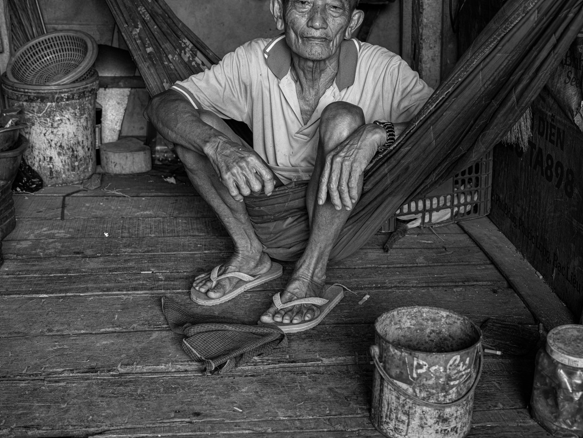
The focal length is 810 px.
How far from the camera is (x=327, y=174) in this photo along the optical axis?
223 centimetres

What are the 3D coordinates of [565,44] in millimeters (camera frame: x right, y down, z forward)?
(715, -454, 2129)

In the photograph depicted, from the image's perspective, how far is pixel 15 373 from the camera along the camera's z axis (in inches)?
83.8

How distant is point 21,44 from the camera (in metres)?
4.13

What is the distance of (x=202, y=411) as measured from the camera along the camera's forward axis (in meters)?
1.97

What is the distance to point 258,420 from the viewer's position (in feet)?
6.34

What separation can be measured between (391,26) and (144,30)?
127cm

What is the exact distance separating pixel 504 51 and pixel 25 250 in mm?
1837

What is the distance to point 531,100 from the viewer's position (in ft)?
7.43

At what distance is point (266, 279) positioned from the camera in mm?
2680

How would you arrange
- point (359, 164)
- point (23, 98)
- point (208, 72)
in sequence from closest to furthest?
point (359, 164) → point (208, 72) → point (23, 98)

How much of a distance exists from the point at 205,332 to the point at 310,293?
1.22ft

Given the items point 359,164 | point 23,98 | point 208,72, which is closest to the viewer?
point 359,164

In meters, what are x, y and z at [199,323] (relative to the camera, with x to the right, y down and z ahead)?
(-0.27, 0.31, 2.35)

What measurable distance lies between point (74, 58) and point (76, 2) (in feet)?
1.50

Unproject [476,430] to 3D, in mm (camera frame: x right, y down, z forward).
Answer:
(440, 501, 1904)

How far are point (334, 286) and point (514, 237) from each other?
825 millimetres

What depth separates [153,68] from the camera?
3640 millimetres

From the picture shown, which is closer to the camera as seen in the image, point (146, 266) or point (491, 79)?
point (491, 79)

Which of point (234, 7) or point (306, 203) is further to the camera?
point (234, 7)

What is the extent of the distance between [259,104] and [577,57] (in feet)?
3.21

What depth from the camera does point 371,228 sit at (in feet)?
8.39

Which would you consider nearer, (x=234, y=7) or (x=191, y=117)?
(x=191, y=117)
